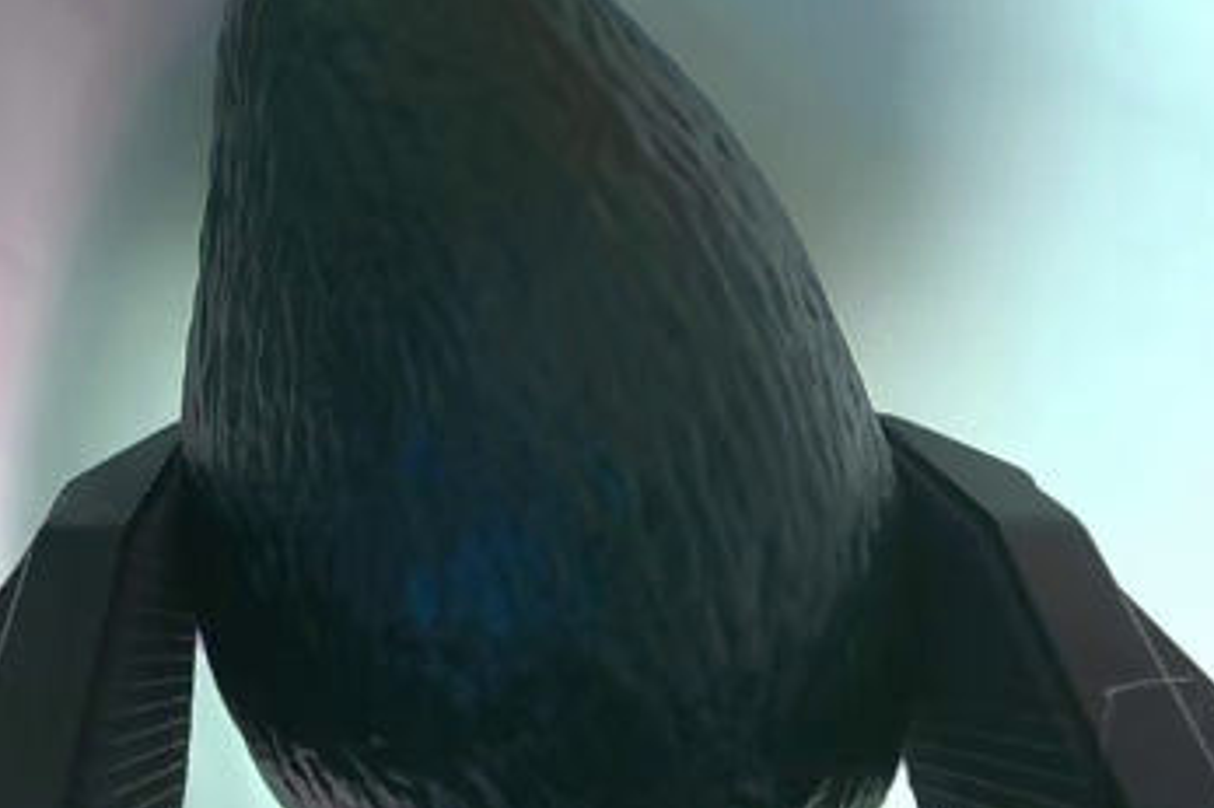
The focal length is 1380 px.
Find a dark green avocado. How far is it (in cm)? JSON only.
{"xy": [540, 473], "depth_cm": 9.3}
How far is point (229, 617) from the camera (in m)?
0.108
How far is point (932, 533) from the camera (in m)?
0.108
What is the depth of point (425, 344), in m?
0.096
